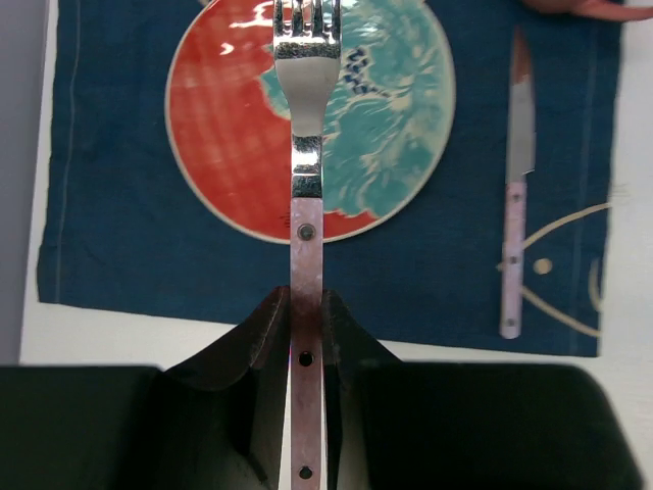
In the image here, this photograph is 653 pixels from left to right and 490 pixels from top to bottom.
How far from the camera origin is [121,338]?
33.9 centimetres

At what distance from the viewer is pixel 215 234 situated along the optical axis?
32.5cm

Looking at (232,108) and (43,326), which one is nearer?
(232,108)

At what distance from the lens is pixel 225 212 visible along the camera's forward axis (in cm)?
30.2

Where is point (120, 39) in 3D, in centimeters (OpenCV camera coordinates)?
(-17.3, -18.2, 33.8)

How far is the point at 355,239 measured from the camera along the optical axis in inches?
12.22

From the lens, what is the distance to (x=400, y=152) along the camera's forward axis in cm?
29.4

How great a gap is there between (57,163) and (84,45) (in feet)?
0.35

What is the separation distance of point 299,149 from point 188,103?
21.3 cm

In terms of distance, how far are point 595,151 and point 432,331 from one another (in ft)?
0.59

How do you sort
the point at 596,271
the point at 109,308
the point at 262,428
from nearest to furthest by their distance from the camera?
the point at 262,428 → the point at 596,271 → the point at 109,308

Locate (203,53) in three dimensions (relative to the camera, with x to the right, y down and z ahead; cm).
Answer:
(-9.3, -15.5, 31.1)

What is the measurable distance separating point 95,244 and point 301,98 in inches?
11.13

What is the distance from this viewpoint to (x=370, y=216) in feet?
0.94

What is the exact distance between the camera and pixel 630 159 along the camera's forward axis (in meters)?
0.29

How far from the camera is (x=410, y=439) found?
30 mm

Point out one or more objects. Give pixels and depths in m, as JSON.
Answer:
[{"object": "blue mat", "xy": [122, 255], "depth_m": 0.337}, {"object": "fork", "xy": [306, 153], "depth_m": 0.139}, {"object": "knife", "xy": [515, 204], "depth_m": 0.294}]

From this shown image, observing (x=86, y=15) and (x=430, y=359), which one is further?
(x=86, y=15)
